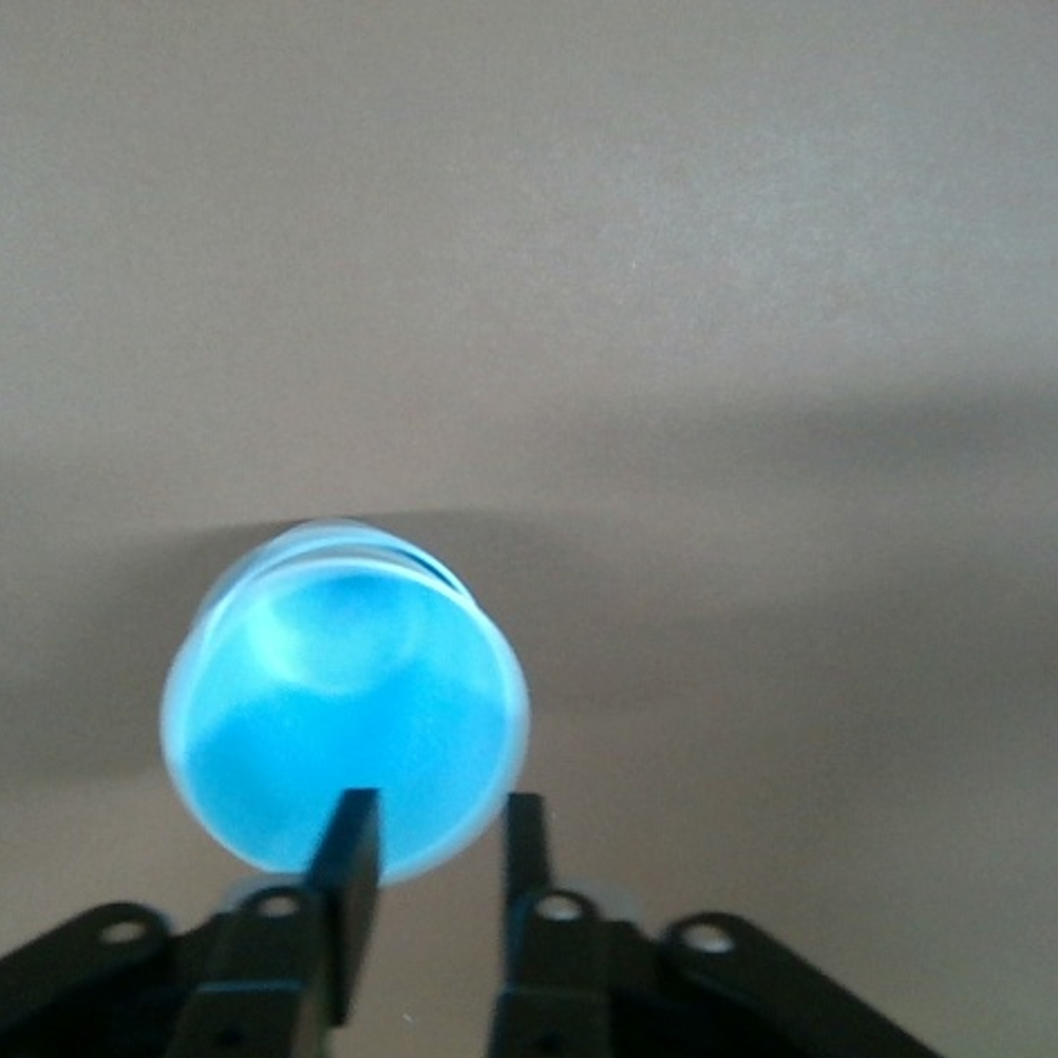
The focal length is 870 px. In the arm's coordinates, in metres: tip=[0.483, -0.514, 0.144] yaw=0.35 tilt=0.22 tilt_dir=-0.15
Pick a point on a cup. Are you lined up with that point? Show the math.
Cup: at (332, 705)
Where the gripper would land: (392, 678)
Error right in the picture: about -0.020 m
Error up in the picture: about -0.008 m
Picture right, in the arm's axes = (cos(yaw), sin(yaw)) = (cos(0.35), sin(0.35)) = (0.939, 0.343)
Picture up, in the arm's axes = (-sin(yaw), cos(yaw)) = (-0.343, 0.939)
Move = error right * picture right + error up * picture up = -0.020 * (0.939, 0.343) + (-0.008) * (-0.343, 0.939) = (-0.016, -0.014) m
New position = tip + move = (0.483, -0.514) + (-0.016, -0.014) = (0.467, -0.528) m
Length of the move = sqrt((-0.016)^2 + (-0.014)^2) = 0.021 m
Lined up (within 0.02 m)? 0.021 >= 0.02, so no
